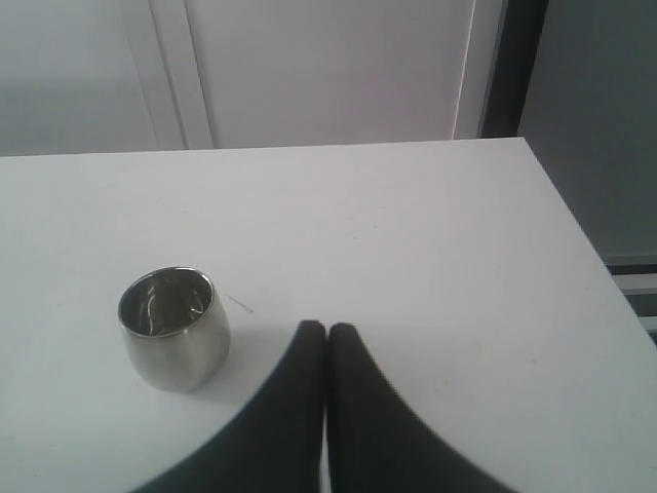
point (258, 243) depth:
21.3 inches
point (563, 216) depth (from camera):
22.2 inches
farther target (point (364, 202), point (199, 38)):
Point (199, 38)
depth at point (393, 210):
22.9 inches
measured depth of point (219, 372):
16.4 inches
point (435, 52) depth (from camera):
39.5 inches
